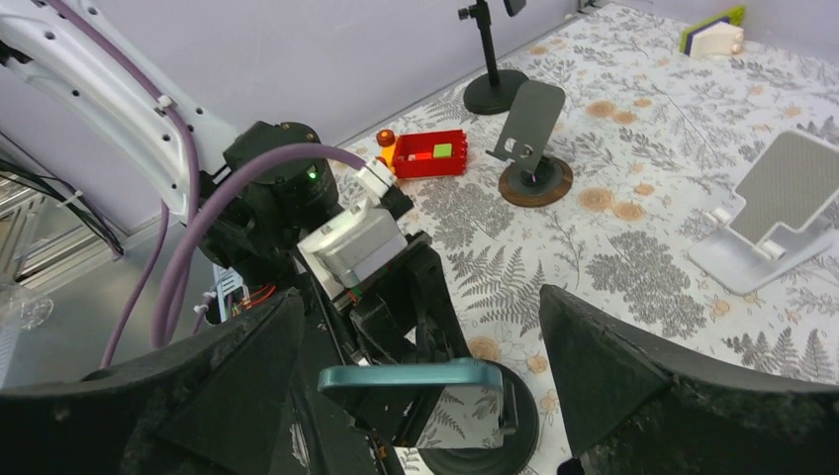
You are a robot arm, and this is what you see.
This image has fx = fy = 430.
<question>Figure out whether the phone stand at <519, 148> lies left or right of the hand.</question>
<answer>right</answer>
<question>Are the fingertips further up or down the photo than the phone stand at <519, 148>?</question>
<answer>down</answer>
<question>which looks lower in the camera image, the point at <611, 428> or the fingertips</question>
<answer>the point at <611, 428></answer>
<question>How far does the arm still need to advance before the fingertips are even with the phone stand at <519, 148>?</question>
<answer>0.326 meters</answer>
